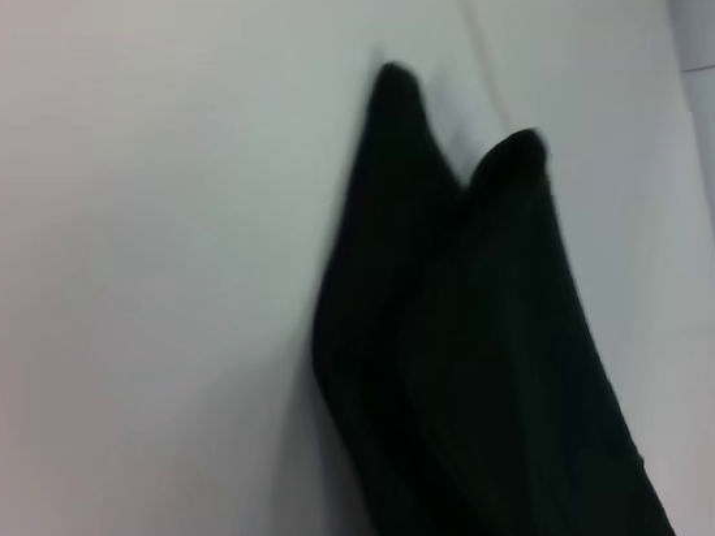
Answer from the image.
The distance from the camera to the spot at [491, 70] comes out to 33.7 centimetres.
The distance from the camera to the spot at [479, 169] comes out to 30.5 centimetres.
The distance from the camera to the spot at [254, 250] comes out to 18.1 centimetres.
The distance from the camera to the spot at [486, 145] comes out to 32.4 centimetres.
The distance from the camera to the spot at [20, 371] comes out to 12.4 centimetres.
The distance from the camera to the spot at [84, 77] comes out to 14.1 centimetres.
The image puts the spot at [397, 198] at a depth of 23.8 centimetres.
